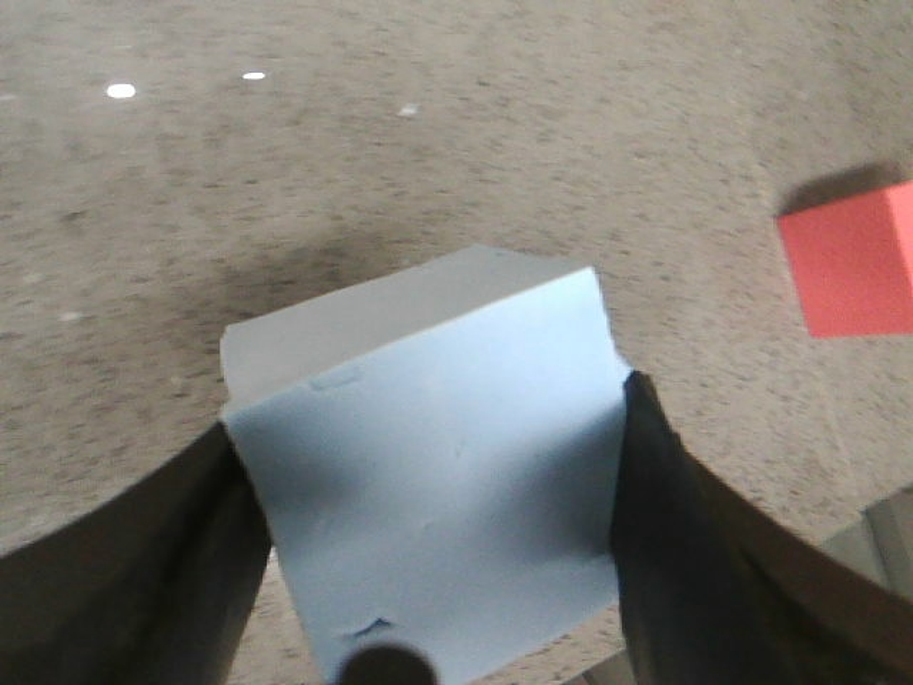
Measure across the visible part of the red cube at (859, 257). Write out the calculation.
True size ≈ 5.7 cm
Endpoints: (844, 200), (880, 332)
Size in the image = sqrt((880 - 844)^2 + (332 - 200)^2) = 137 px
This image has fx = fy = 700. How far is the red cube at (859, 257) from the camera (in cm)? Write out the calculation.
Depth = focal length * true size / size in the image = 700 * 5.7 / 137 = 29.1 cm
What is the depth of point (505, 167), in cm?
29.6
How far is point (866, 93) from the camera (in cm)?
35.6
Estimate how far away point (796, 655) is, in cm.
6.8
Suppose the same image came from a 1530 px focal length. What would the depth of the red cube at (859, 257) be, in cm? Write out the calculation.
Depth = focal length * true size / size in the image = 1530 * 5.7 / 137 = 63.7 cm
